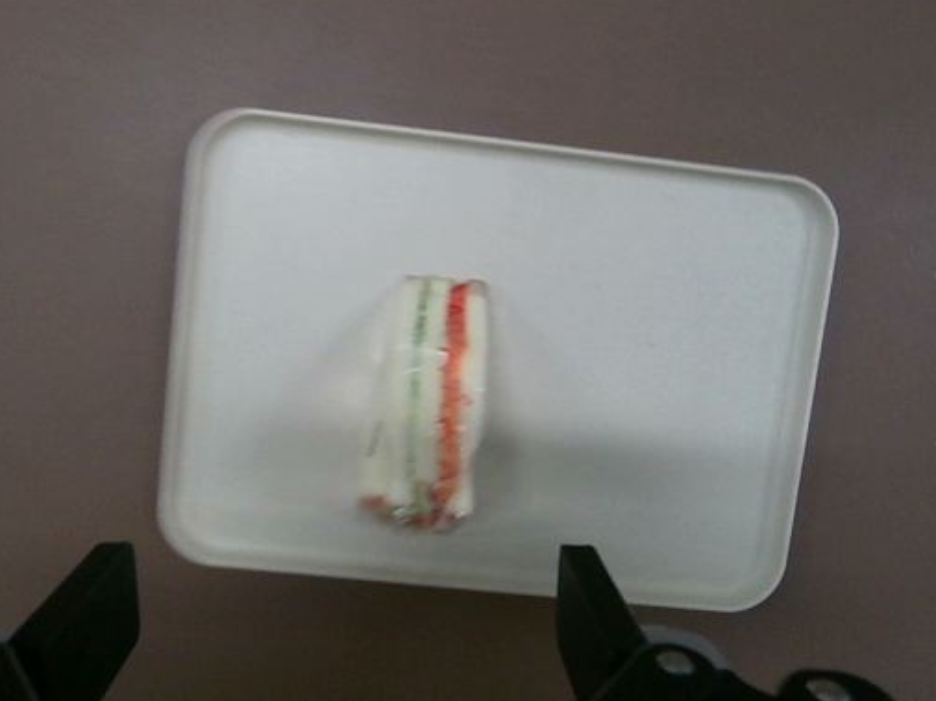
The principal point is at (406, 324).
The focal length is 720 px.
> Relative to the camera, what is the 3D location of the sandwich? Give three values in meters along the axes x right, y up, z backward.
0.014, -0.042, -0.357
